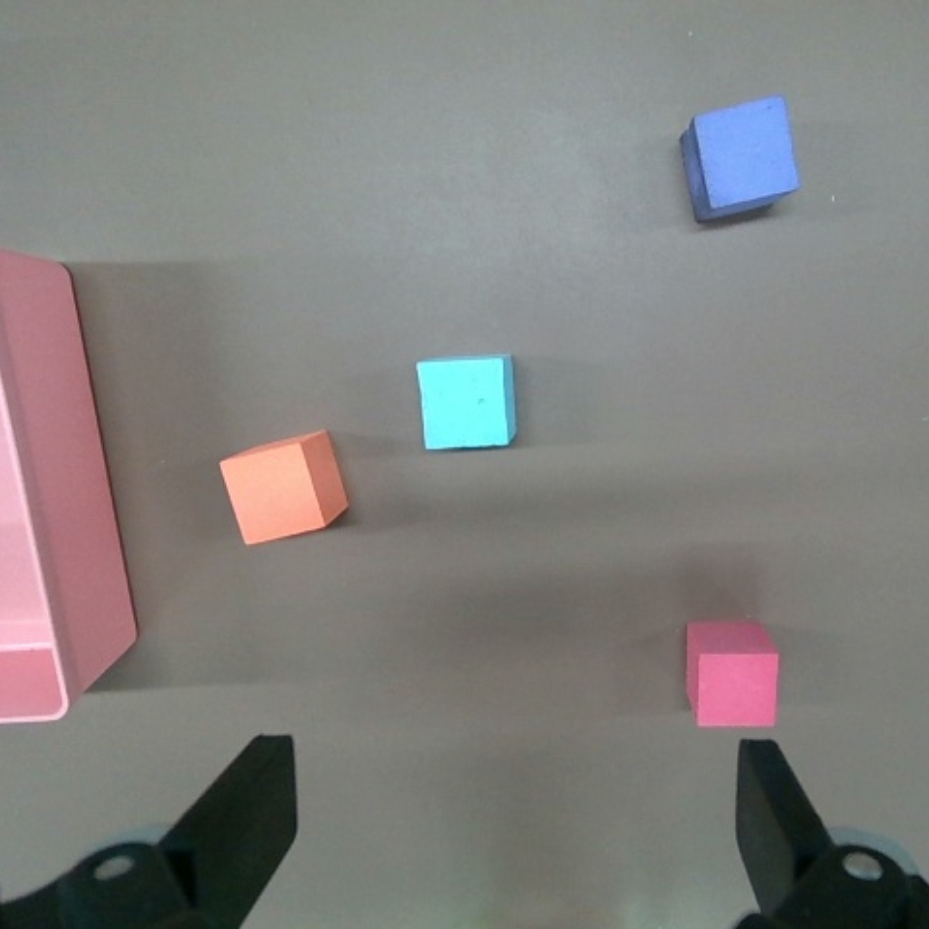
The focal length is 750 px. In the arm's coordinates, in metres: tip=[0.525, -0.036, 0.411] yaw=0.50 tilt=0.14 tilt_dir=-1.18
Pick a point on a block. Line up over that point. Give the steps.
Block: pixel (740, 165)
Where the gripper would land: (561, 431)
Offset right in the picture ≈ 0.120 m
Offset up in the picture ≈ 0.180 m
Picture right, in the arm's axes = (cos(yaw), sin(yaw)) = (cos(0.50), sin(0.50)) = (0.878, 0.479)
Picture up, in the arm's axes = (-sin(yaw), cos(yaw)) = (-0.479, 0.878)
Move = offset right × picture right + offset up × picture up = 0.120 × (0.878, 0.479) + 0.180 × (-0.479, 0.878) = (0.019, 0.216) m
Target = tip + move = (0.525, -0.036) + (0.019, 0.216) = (0.544, 0.180) m
Distance to move = √(0.019² + 0.216²) = 0.217 m
Already lined up (within 0.02 m)? 0.217 ≥ 0.02, so no
